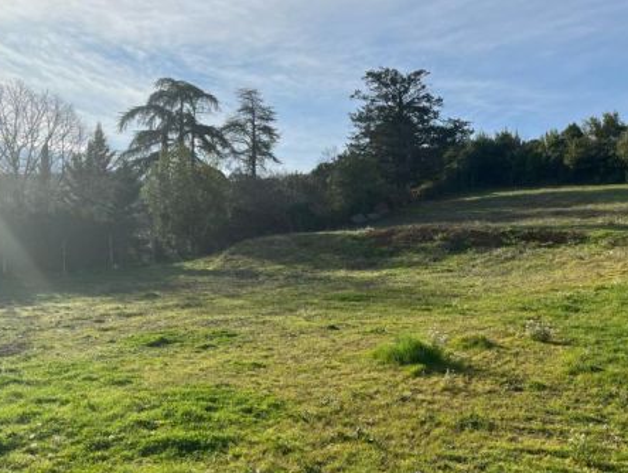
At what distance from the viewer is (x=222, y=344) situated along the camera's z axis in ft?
37.2

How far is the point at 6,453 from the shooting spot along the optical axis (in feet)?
20.1

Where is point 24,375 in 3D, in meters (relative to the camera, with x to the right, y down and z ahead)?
(-4.63, 2.24, 9.49)

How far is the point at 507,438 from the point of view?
5.95 m

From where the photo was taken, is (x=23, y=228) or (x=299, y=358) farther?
(x=23, y=228)

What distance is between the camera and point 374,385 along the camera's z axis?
26.1 ft

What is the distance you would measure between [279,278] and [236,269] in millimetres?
3700

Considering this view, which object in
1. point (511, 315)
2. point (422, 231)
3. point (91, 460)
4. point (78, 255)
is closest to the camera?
point (91, 460)

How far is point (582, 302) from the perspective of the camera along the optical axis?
12661 millimetres

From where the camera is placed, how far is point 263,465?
5.47 metres

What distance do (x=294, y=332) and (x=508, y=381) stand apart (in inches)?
211

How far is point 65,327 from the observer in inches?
572

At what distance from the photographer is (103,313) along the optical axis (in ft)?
54.7

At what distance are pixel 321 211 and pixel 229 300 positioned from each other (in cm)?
2191

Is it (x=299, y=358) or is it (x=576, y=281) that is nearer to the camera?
(x=299, y=358)

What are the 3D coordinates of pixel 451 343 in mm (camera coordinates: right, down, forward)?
(2310, 1789, 9799)

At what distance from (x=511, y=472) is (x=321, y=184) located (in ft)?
127

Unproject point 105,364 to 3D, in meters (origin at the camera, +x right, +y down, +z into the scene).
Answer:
(-3.53, 2.17, 10.02)

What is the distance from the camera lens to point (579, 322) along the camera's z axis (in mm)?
10813

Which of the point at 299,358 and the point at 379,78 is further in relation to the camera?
the point at 379,78

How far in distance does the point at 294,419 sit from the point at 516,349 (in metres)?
4.37

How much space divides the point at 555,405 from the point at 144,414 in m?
4.83

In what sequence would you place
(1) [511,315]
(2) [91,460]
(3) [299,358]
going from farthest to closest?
(1) [511,315]
(3) [299,358]
(2) [91,460]
